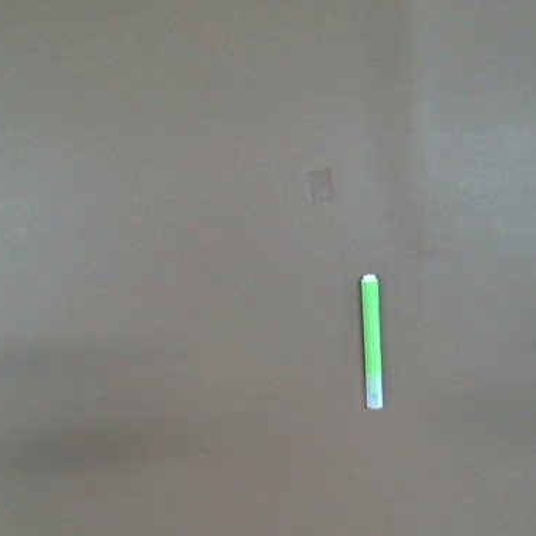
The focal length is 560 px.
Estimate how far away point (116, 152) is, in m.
0.533
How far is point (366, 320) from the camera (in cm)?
54.4
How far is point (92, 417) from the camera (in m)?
0.579
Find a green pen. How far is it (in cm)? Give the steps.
Pixel: (369, 281)
Edge pixels: (369, 274), (375, 408)
Span in pixels = sqrt((375 - 369)^2 + (408 - 274)^2) = 134 px
Actual span: about 13.5 cm
Distance = focal length * actual span / span in pixels = 560 * 13.5 / 134 = 56.4 cm
